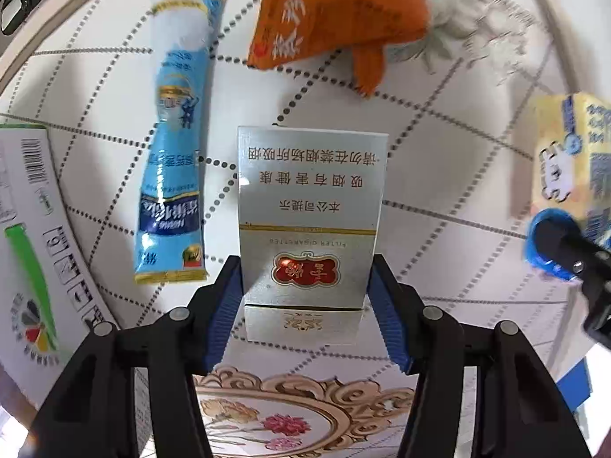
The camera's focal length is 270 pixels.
(1) Judging by the image, how wide do you think the silver cigarette pack at 309,215 is? Answer in inches. A rough figure will do. Spell it out.
Solution: two inches
(2) How far off is the blue stick sachet at 175,135 from whoever took this picture? Answer in inches. A rough figure will do. Spell it out.
Solution: four inches
